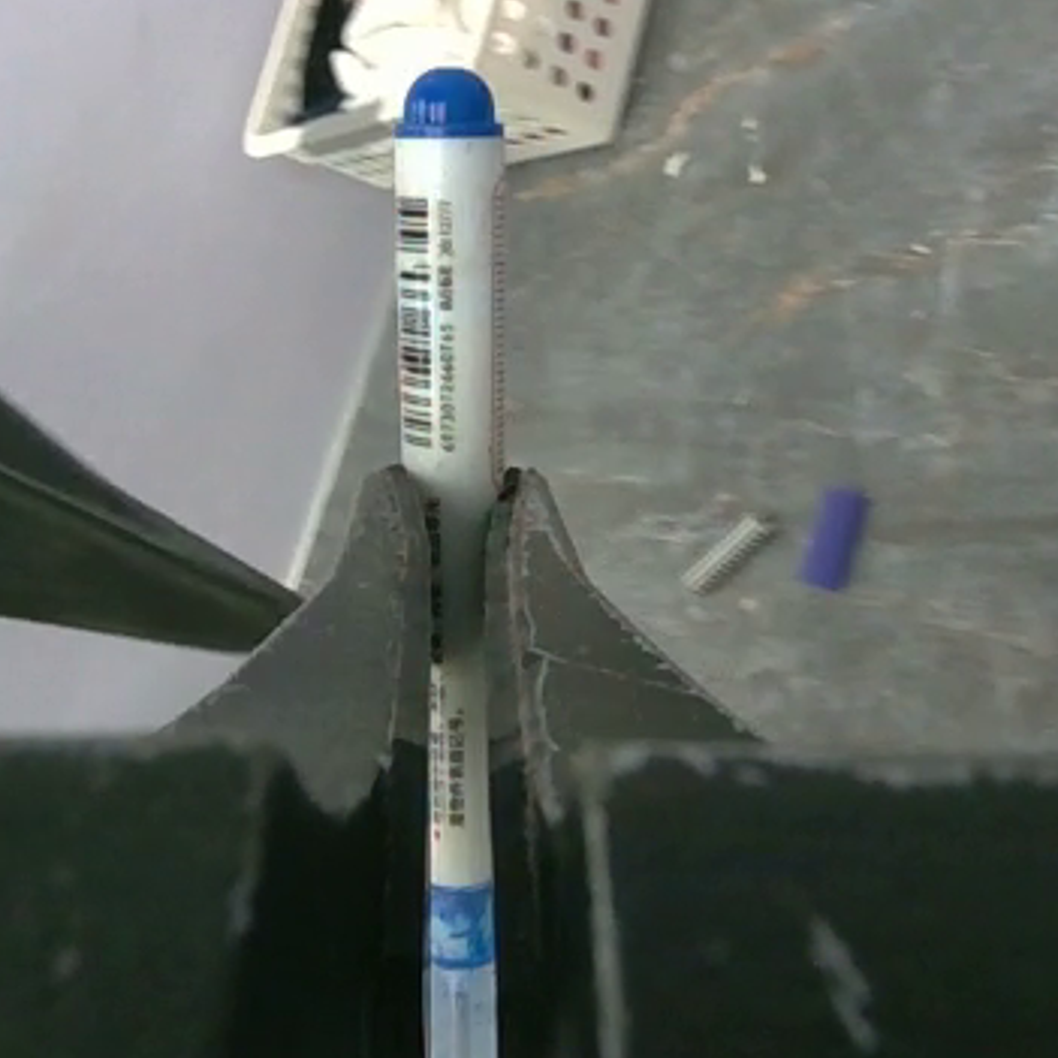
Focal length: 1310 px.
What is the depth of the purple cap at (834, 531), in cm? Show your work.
Actual size: about 3.1 cm
Endpoints: (819, 587), (847, 488)
Size in pixels = sqrt((847 - 819)^2 + (587 - 488)^2) = 103 px
Distance from the camera = focal length * actual size / size in pixels = 1310 * 3.1 / 103 = 39.4 cm
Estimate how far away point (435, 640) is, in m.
0.095
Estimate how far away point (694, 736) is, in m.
0.078
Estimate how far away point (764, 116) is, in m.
0.483
